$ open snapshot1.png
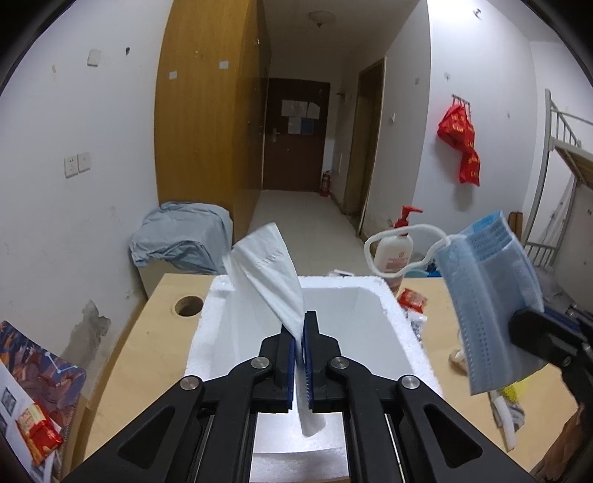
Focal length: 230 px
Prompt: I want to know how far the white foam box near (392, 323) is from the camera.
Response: 0.18 m

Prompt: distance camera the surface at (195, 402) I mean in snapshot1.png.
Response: 0.06 m

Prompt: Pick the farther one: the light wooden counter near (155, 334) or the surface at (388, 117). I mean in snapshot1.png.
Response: the surface at (388, 117)

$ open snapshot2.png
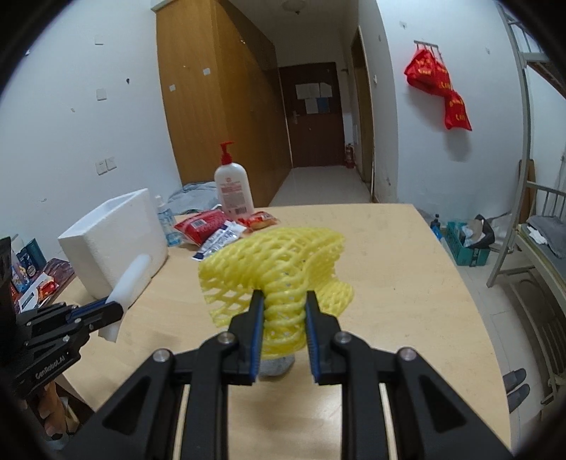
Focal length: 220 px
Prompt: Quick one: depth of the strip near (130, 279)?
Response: 0.17 m

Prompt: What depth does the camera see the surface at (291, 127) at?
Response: 3.68 m

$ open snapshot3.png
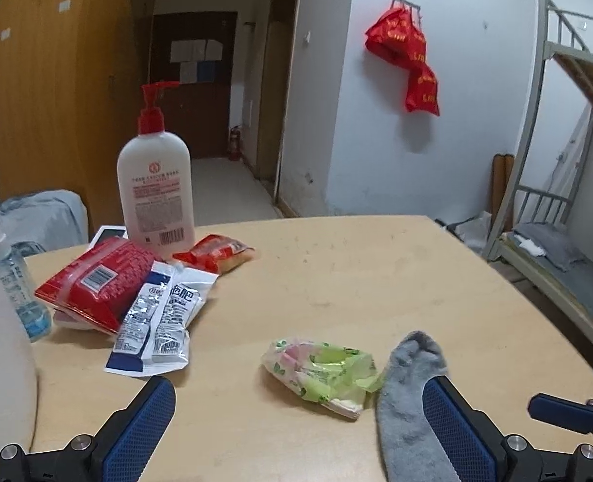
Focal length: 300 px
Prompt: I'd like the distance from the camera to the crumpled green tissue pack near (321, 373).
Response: 0.19 m

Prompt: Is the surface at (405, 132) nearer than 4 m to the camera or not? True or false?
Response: true

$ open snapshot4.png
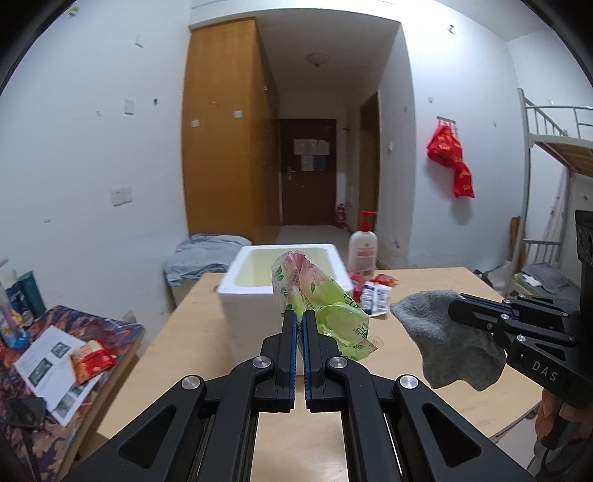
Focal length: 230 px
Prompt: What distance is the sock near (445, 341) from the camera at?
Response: 0.15 m

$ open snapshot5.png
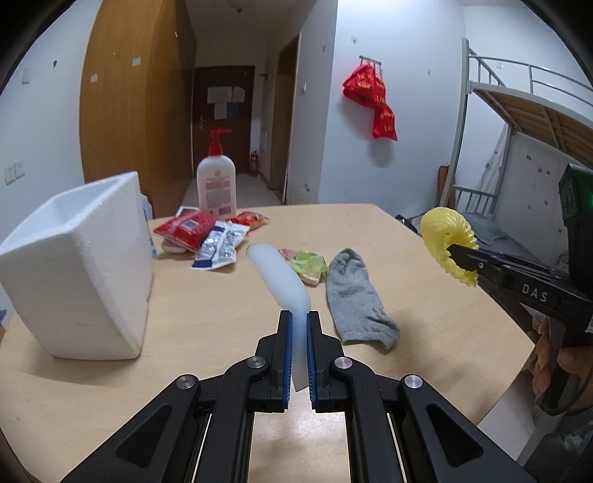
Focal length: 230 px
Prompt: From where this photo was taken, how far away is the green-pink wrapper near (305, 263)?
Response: 0.33 m

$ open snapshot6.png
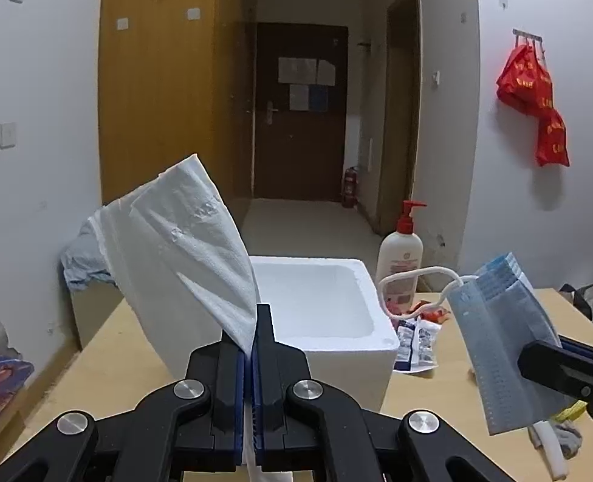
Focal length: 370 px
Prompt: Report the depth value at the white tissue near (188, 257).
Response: 0.10 m

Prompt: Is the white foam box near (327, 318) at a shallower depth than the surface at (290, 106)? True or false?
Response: true

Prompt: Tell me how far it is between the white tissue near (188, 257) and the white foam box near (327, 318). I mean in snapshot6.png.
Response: 0.37 m

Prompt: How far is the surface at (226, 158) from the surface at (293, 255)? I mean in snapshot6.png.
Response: 0.98 m

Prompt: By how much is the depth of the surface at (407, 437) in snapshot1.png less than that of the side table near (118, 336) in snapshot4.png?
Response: 0.34 m

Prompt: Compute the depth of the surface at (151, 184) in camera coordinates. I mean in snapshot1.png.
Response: 1.29 m

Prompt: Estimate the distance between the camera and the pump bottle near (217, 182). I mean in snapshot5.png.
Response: 0.42 m

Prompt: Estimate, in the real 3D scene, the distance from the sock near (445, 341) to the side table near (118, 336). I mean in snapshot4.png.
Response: 0.59 m

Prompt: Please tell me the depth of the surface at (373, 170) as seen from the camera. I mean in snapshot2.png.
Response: 2.14 m

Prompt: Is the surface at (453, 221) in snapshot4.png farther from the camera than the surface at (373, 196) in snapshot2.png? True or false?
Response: false

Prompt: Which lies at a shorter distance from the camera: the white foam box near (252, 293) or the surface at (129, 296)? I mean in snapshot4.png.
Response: the white foam box near (252, 293)

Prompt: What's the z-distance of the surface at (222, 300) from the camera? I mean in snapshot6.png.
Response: 0.10 m

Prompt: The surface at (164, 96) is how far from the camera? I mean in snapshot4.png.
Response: 1.13 m

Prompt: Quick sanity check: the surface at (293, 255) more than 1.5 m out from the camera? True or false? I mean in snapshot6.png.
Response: true

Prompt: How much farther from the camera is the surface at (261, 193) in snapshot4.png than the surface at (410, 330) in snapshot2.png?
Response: 1.88 m

